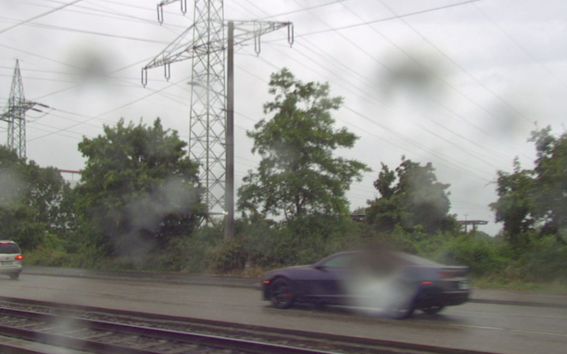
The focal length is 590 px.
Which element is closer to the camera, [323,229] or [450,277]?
[450,277]

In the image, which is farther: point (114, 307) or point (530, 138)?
point (530, 138)

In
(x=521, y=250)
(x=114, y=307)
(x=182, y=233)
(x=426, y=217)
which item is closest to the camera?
(x=114, y=307)

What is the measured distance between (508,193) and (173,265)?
15052mm

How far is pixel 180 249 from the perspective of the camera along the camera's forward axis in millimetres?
28271

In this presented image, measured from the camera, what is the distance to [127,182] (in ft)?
91.7

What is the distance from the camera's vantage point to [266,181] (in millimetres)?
27519

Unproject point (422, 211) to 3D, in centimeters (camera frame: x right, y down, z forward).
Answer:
(812, 206, 3653)

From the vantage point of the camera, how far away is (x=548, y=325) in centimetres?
1197

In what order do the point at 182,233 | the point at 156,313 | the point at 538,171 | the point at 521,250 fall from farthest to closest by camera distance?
the point at 182,233
the point at 521,250
the point at 538,171
the point at 156,313

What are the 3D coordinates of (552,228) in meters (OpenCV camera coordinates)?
(9.20, 1.80, 21.84)

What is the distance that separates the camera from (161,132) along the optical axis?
99.9 ft

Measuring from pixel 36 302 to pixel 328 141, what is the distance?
53.5 feet

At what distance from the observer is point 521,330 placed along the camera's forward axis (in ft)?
35.8

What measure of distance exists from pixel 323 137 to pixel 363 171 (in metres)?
2.76

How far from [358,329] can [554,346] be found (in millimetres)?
3047

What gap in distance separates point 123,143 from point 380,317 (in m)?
20.7

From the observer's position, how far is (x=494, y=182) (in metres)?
22.3

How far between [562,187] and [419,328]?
38.4ft

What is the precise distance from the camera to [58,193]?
5407 centimetres

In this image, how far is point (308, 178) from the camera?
26336mm

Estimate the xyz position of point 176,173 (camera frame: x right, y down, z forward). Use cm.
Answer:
(-574, -20, 3122)
